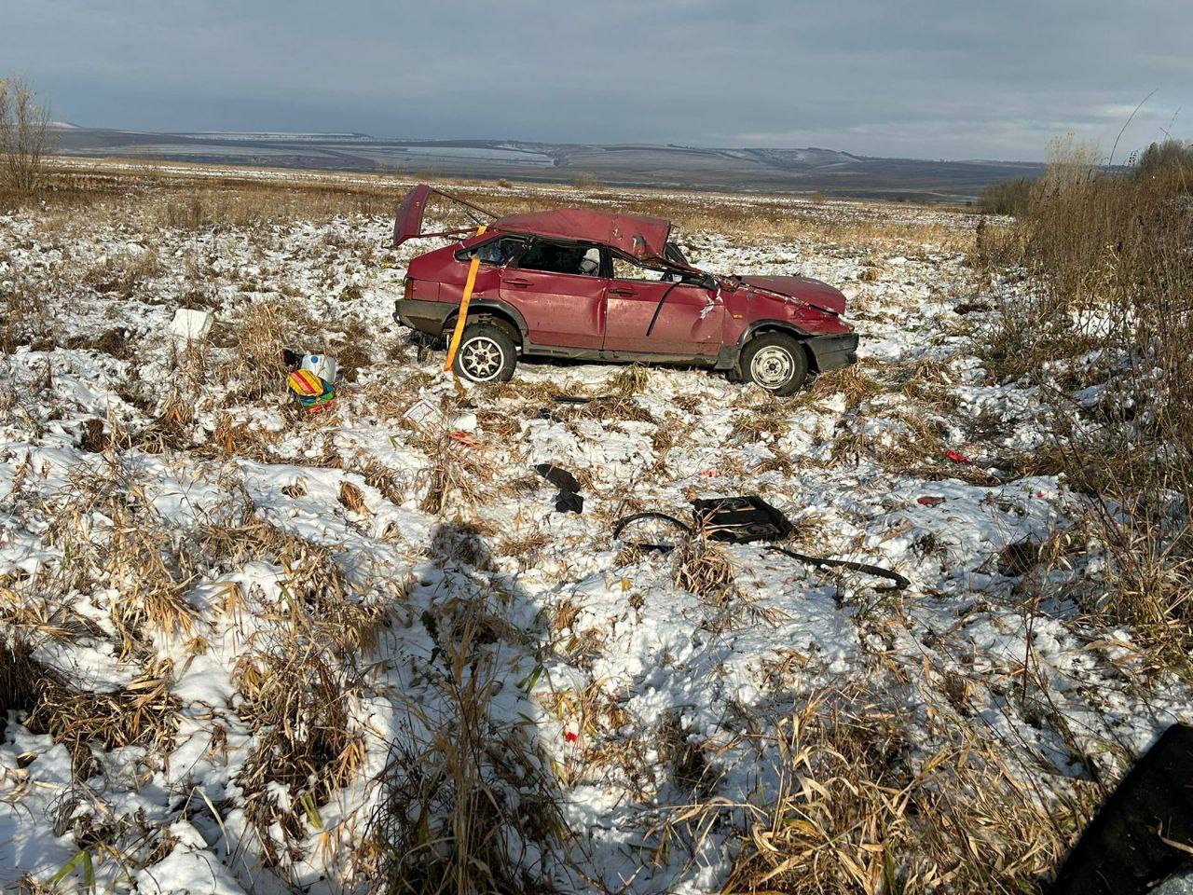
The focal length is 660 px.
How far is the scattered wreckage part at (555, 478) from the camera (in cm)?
549.6
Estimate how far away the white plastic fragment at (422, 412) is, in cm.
635.9
